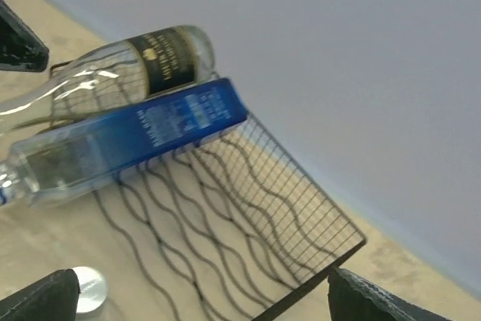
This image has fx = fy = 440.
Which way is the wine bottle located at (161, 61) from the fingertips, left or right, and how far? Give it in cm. 4.9 cm left
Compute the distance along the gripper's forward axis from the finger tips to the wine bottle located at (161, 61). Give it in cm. 40.2 cm
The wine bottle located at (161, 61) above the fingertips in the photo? yes
